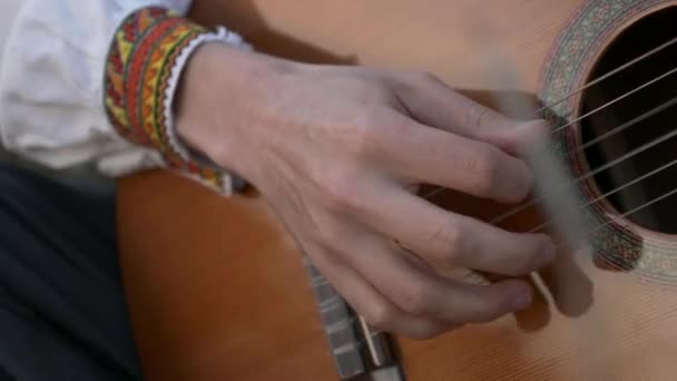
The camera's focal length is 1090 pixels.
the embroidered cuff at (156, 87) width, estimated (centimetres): 7
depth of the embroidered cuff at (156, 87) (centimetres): 45
